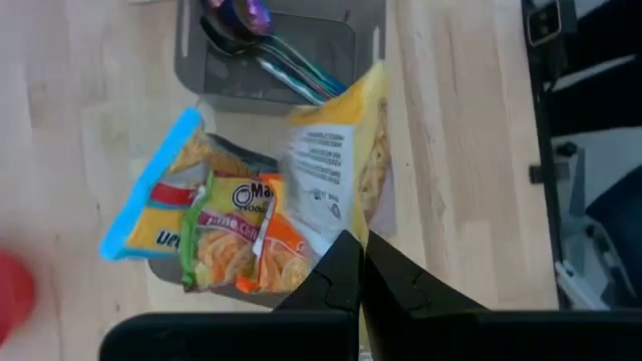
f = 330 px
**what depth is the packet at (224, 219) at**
Around 27.1 cm.

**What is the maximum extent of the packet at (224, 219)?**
I'd put the packet at (224, 219) at 9.7 cm.

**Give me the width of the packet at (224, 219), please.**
Maybe 5.8 cm.

